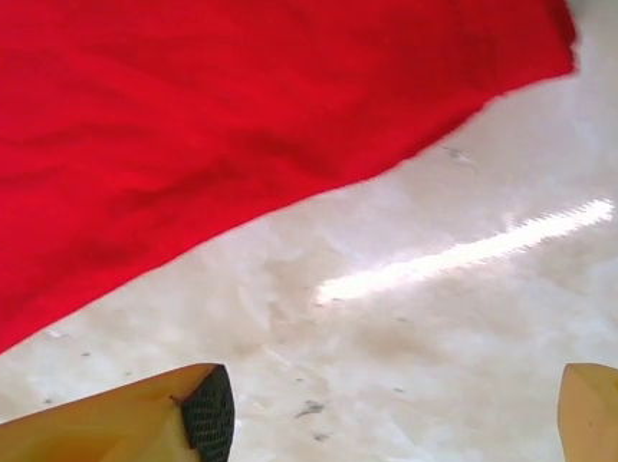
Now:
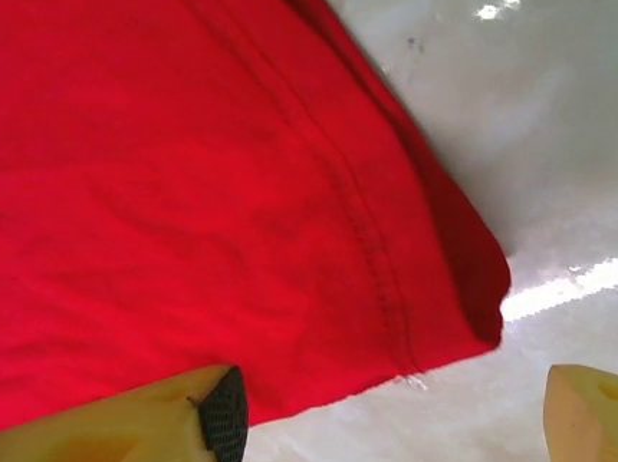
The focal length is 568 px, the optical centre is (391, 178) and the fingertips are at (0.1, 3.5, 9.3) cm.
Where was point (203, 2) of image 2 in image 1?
out of view
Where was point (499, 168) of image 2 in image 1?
out of view
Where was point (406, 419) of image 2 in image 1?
[448, 204]
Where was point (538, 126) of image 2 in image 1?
out of view
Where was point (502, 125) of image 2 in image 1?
out of view
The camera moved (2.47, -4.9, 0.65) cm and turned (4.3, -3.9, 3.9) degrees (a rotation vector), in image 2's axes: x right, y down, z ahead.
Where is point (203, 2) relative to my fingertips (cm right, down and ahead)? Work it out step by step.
In image 1: out of view, so can't triangulate
Depth ≈ 12.2 cm
Right of the camera = (x - centre x) * depth / focal length = (203 - 391) * 12.2 / 568 = -4.0 cm
Down from the camera = (y - centre y) * depth / focal length = (2 - 178) * 12.2 / 568 = -3.8 cm
From the fingertips = (right, down, depth) - fingertips = (-4.0, -3.8, 12.2) - (0.1, 3.5, 9.3) = (-4.1, -7.3, 2.9) cm
Between the fingers? no
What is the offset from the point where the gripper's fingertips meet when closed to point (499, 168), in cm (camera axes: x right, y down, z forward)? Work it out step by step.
In image 1: out of view, so can't triangulate
Depth ≈ 12.0 cm
Right of the camera = (x - centre x) * depth / focal length = (499 - 391) * 12.0 / 568 = 2.3 cm
Down from the camera = (y - centre y) * depth / focal length = (168 - 178) * 12.0 / 568 = -0.2 cm
From the fingertips = (right, down, depth) - fingertips = (2.3, -0.2, 12.0) - (0.1, 3.5, 9.3) = (2.2, -3.7, 2.7) cm
Between the fingers? no
